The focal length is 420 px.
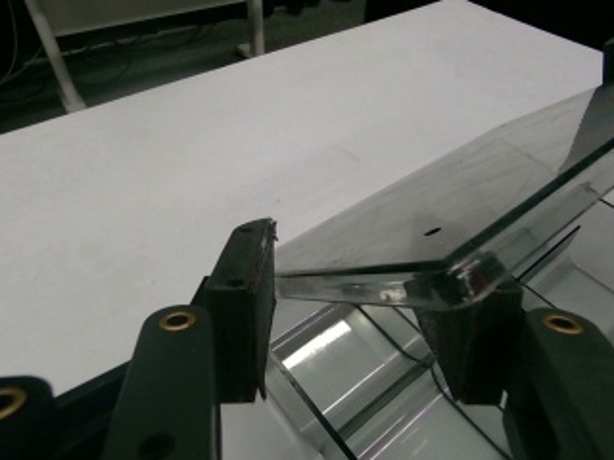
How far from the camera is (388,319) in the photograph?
0.210 meters

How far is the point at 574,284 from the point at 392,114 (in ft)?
0.604

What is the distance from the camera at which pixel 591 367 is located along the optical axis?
0.187 ft

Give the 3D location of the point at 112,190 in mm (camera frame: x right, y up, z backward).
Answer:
(-126, 26, -268)

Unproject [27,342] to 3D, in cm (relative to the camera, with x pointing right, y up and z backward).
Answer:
(-13.4, -5.4, -19.7)

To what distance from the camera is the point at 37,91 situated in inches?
62.05

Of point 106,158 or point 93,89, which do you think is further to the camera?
point 93,89

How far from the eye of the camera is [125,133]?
311mm

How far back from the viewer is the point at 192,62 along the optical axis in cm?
177.2

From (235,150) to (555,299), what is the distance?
0.222m

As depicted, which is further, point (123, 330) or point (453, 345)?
point (123, 330)

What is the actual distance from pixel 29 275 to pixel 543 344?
0.245 metres

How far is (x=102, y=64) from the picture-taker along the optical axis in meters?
1.737

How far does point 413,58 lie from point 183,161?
25.6 cm

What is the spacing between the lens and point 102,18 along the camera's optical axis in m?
1.424

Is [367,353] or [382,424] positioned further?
[367,353]

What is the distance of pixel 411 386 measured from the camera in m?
0.186
